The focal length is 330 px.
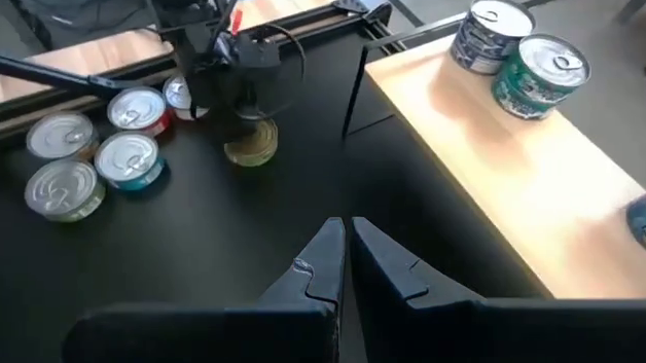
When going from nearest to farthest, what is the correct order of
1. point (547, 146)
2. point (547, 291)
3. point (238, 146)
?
point (547, 291) → point (547, 146) → point (238, 146)

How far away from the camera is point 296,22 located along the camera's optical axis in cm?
69.4

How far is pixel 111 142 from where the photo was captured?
48.5cm

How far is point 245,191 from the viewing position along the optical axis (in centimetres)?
50.6

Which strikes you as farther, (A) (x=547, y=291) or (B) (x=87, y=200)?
(B) (x=87, y=200)

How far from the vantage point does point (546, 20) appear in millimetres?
2297

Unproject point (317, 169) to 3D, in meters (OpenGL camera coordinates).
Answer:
(-0.009, 0.020, -0.537)

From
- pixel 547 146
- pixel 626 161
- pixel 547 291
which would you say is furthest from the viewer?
pixel 626 161

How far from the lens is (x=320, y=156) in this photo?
54.9 centimetres

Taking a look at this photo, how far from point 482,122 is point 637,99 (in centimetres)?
230.7

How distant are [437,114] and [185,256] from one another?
37.6 centimetres

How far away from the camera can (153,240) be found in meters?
0.458

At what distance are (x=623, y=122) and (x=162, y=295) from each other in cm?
241.9

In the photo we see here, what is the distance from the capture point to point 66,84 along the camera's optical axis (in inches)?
19.09

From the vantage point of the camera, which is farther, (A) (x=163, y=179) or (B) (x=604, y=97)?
(B) (x=604, y=97)

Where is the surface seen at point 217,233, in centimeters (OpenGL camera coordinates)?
(-14.7, -7.3, -46.9)

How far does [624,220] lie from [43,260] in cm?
70.0

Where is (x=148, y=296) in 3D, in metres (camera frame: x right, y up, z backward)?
(-0.220, -0.146, -0.422)

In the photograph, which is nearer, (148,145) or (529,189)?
(529,189)

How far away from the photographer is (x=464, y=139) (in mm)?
399

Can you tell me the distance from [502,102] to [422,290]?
1.432 feet

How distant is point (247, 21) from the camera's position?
0.695 metres
